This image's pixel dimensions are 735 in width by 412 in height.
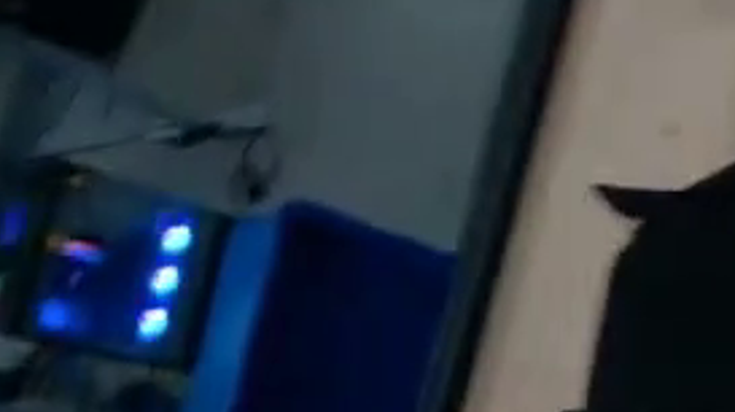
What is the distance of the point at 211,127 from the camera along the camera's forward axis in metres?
2.91

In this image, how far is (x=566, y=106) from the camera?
517mm

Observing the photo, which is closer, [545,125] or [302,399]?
[545,125]

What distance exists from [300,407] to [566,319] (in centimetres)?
105.1

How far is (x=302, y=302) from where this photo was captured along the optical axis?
4.807 feet

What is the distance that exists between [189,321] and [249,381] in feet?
4.26

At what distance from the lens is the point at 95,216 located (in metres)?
2.58

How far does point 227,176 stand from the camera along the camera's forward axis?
111.22 inches

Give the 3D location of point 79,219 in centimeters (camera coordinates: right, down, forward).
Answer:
(-78.1, 4.6, 256.2)

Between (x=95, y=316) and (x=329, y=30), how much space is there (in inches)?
41.28

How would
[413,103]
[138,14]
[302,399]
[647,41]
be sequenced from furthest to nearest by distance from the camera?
[138,14] → [413,103] → [302,399] → [647,41]

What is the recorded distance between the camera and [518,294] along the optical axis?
19.68 inches

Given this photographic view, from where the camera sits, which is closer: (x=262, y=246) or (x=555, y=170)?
(x=555, y=170)

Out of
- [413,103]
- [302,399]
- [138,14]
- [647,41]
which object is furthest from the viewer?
[138,14]

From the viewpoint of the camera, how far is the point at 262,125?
273.8 centimetres

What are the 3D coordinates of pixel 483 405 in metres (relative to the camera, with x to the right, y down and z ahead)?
(0.067, 0.115, 0.493)

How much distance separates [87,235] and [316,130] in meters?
0.70

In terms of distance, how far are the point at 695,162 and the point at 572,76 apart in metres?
0.12

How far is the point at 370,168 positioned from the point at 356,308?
0.77 meters

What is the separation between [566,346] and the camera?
461 mm

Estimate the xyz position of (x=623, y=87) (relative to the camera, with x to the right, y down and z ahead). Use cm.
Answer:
(14.5, -6.7, 48.8)

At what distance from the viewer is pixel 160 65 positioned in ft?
11.35
